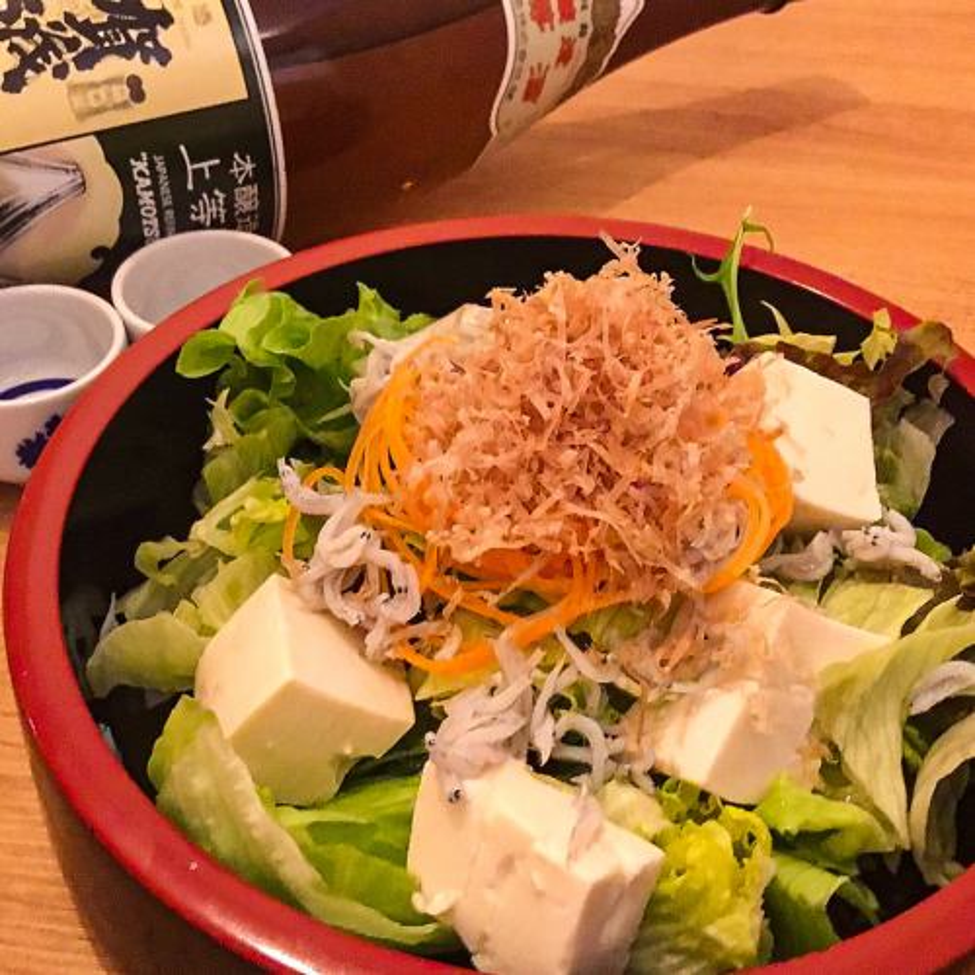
[request] the cubed tofu seen at column 751, row 708, width
No need to be exact.
[reply] 5 cm
[request] Farther one, the cubed tofu seen at column 751, row 708 or the ceramic cup seen at column 184, row 273?
[reply] the ceramic cup
[request] Whats the length of the ceramic cup seen at column 184, row 273
No need to be exact.
[reply] 5 cm
